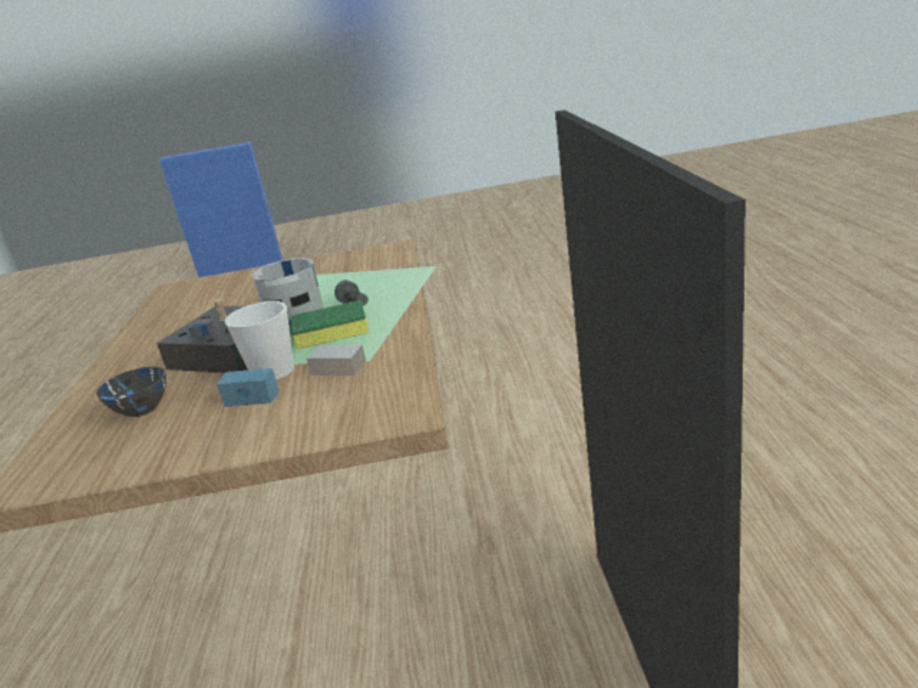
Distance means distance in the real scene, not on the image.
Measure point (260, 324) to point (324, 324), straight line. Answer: 13 cm.
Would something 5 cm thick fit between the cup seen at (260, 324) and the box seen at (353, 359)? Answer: No.
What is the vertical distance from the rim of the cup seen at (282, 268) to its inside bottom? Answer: 8 cm.
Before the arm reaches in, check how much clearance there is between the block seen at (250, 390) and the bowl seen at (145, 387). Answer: 8 cm.
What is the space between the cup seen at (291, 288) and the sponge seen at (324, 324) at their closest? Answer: 2 cm.
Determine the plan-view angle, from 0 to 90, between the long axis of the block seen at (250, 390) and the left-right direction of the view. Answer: 6°.
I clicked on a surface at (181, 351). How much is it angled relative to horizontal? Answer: 88°.
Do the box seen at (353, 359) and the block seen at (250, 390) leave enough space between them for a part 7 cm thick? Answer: No.
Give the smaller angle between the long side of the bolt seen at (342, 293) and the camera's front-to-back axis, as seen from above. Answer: 30°.
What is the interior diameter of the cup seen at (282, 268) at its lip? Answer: 9 cm.
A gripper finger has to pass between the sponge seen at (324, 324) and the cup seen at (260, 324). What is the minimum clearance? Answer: 3 cm.
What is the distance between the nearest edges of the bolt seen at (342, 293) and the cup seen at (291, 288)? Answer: 2 cm.
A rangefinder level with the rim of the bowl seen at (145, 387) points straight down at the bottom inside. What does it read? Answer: 4 cm.
